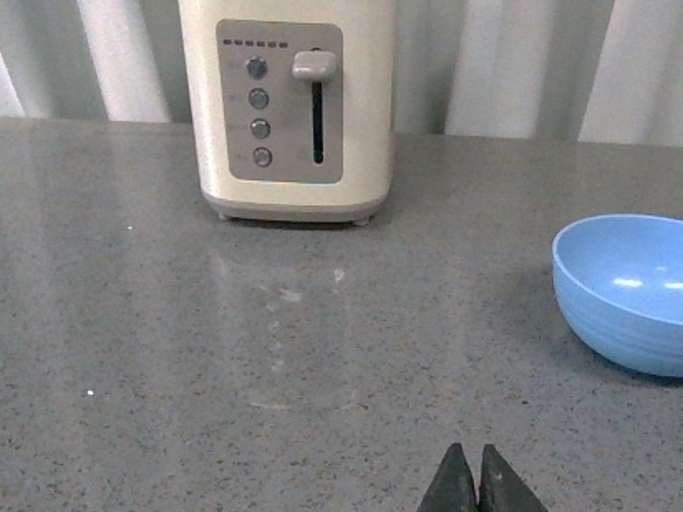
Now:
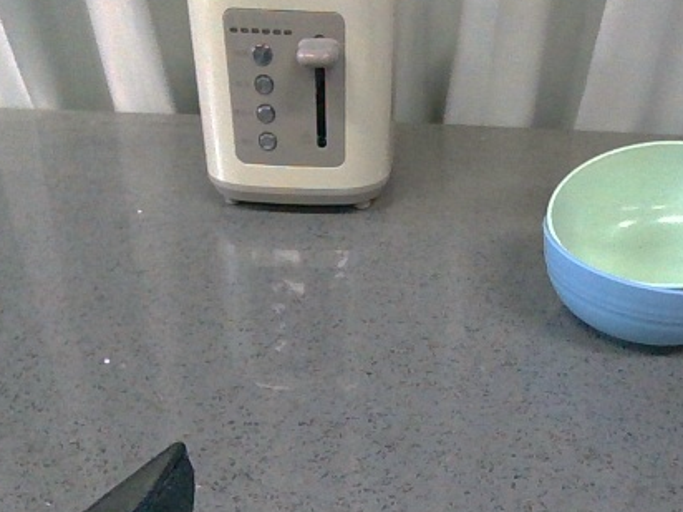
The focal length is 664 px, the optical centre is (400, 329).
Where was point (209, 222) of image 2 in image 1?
[202, 240]
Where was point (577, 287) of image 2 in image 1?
[588, 316]
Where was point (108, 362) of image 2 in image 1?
[92, 393]
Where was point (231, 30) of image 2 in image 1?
[224, 42]
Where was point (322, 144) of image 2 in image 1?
[319, 160]
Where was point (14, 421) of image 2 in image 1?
out of view
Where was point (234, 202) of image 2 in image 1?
[228, 219]
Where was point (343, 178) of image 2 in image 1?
[341, 194]
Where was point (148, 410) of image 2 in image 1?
[131, 447]
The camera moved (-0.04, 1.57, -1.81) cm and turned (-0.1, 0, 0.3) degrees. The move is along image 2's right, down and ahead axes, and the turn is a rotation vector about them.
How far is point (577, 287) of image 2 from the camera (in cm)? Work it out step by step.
Match in image 1: (588, 316)
Lens distortion: small
With the camera's turn undone = (588, 316) rotated by (0.1, 0, -0.3) degrees = (588, 314)
Disparity in y = 314 − 287 = 27 px
Pixels from centre = 314 − 329 = -15 px
Depth = (focal length × move down − pixels from centre × move ahead) / disparity = (664 × 1.57 − (-15) × (-1.81)) / 27 = (1042.48 − 27.15) / 27 = 1015.33 / 27 = 37.6 cm
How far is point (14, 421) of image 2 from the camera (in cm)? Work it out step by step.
Match in image 1: out of view, so can't triangulate
Depth ≈ 31.9 cm
